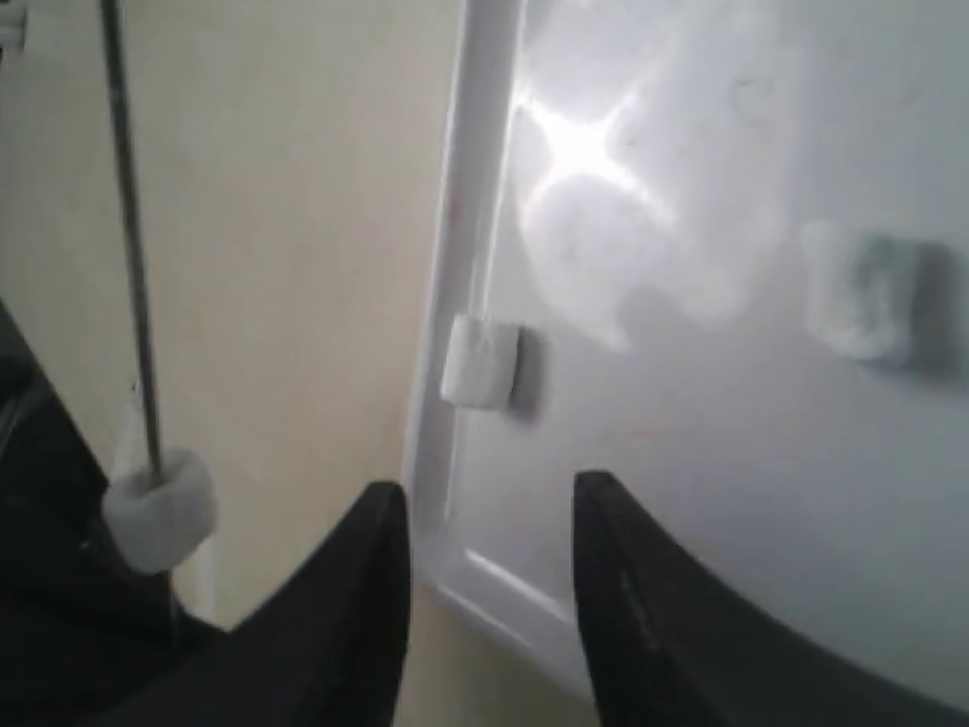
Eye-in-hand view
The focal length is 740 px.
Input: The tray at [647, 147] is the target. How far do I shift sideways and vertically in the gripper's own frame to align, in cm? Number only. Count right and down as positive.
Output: [4.1, -5.1]
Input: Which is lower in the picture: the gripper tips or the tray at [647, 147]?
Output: the gripper tips
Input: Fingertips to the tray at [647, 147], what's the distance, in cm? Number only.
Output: 11.4
